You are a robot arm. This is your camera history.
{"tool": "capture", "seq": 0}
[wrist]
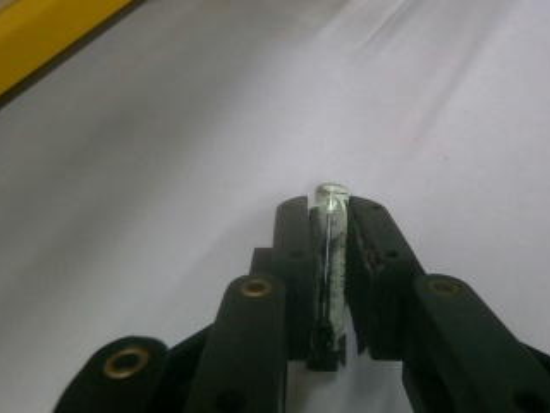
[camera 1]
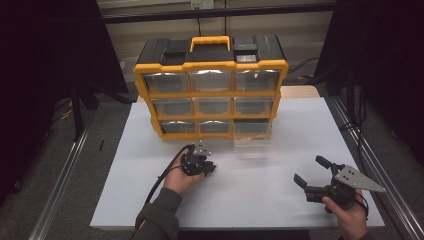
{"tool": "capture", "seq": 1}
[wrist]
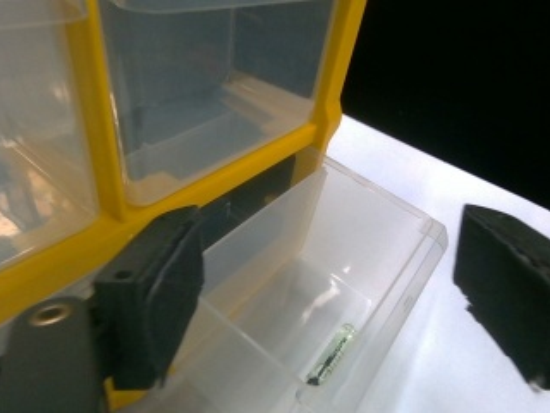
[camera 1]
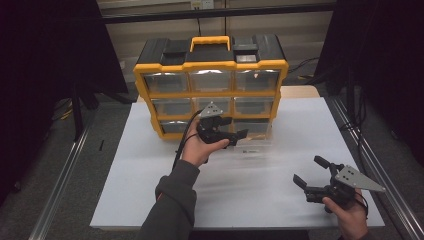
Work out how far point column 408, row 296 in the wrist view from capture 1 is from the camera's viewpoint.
That's 6.0 in.
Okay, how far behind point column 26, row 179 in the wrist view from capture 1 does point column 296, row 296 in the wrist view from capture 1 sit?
Point column 296, row 296 in the wrist view from capture 1 is 6.2 in farther back.
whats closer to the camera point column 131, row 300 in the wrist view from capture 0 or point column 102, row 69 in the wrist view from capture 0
That would be point column 131, row 300 in the wrist view from capture 0.
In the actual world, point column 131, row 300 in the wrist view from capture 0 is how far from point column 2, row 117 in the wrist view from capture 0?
3.3 in
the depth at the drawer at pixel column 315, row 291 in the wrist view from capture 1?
I'd estimate 10.6 in.
